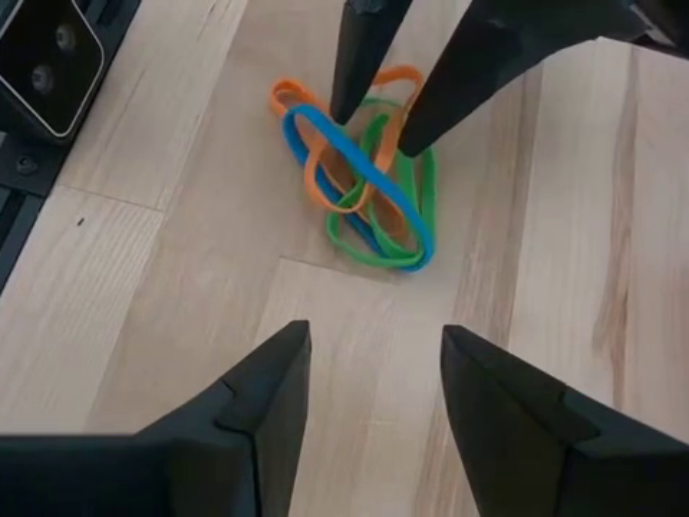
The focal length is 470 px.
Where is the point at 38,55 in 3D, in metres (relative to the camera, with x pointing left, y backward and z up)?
(0.100, -0.149, 0.066)

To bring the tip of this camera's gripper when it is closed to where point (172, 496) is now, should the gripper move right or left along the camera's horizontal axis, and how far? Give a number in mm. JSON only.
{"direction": "left", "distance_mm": 22}

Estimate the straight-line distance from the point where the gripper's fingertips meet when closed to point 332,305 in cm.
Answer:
6.7

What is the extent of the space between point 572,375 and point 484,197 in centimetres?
7.8

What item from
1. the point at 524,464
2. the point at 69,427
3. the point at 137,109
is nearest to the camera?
the point at 524,464

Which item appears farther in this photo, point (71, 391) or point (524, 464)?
point (71, 391)

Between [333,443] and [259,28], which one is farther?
[259,28]

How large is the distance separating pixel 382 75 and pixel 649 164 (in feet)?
0.417

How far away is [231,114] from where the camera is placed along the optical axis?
0.193 m

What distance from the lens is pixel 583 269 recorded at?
0.192 meters

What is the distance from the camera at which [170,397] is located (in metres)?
0.159

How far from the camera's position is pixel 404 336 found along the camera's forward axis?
17.5 cm

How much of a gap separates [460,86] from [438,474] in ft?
0.440

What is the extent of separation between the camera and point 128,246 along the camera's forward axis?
0.172 meters

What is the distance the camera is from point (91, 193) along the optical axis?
176 millimetres

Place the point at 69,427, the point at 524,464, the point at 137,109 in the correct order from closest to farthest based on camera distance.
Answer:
the point at 524,464, the point at 69,427, the point at 137,109

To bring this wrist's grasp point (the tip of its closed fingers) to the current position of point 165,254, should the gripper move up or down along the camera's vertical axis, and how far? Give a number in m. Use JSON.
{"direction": "up", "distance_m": 0.020}

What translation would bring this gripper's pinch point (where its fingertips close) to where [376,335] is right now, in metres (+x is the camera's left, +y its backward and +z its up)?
(-0.003, -0.065, -0.010)

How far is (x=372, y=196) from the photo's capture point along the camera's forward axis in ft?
0.610

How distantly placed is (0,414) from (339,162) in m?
0.150

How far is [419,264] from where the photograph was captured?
0.590ft

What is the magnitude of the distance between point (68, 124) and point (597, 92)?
0.228m

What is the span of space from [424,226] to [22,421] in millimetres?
156

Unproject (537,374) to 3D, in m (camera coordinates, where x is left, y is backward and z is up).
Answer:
(-0.033, -0.080, -0.020)

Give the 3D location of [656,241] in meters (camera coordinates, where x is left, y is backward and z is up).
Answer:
(-0.134, -0.200, 0.007)

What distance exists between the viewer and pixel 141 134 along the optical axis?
0.186 m

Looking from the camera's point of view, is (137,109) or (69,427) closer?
(69,427)
